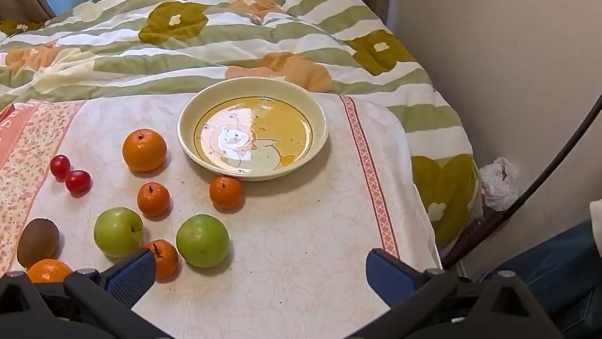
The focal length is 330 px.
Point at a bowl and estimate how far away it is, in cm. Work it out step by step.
Position in the image: (245, 128)
Edge pixels: (178, 128), (327, 128)
Apparent size = 327 - 178 = 149 px
Actual size ≈ 19.4 cm
Depth = focal length × actual size / apparent size = 330 × 19.4 / 149 = 43.0 cm
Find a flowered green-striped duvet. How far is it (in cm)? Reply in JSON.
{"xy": [311, 34], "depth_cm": 93.0}
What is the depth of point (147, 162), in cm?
39.2
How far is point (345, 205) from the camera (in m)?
0.375
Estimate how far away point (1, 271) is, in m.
0.304
